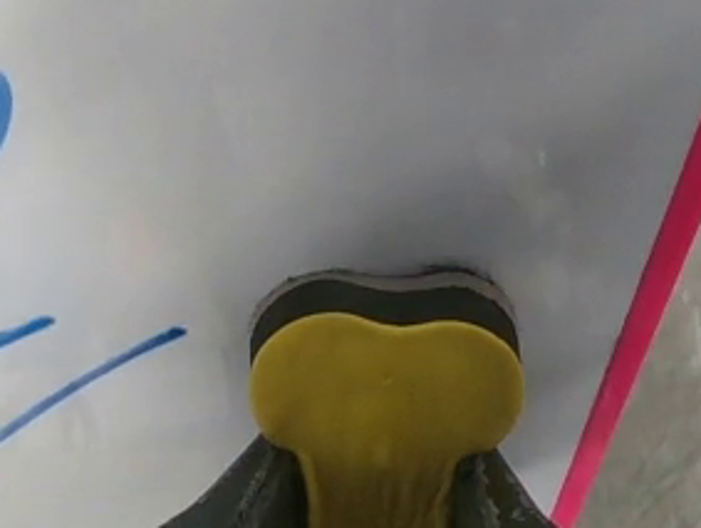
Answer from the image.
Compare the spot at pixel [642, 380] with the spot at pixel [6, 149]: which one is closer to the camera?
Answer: spot at pixel [6, 149]
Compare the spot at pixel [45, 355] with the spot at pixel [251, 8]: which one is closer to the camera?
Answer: spot at pixel [251, 8]
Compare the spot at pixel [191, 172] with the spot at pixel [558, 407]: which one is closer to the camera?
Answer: spot at pixel [191, 172]
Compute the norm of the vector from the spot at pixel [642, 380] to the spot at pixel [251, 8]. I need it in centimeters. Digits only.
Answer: 18.5
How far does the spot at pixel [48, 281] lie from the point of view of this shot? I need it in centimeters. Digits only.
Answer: 14.2
